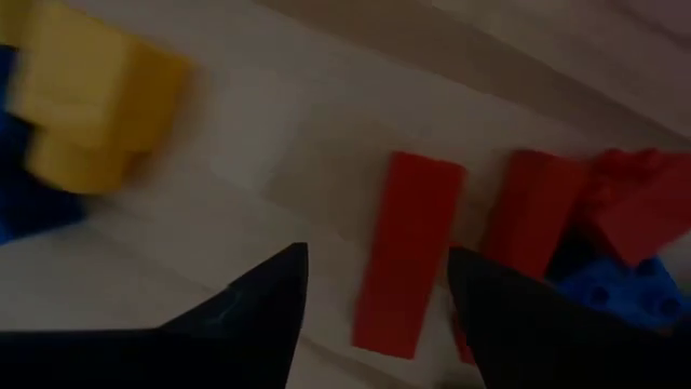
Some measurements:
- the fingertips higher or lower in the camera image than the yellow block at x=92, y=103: lower
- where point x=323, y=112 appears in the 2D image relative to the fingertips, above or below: above
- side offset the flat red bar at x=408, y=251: right by 1 centimetre
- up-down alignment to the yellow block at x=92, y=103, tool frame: up by 4 centimetres
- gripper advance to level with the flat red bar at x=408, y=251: 1 centimetre
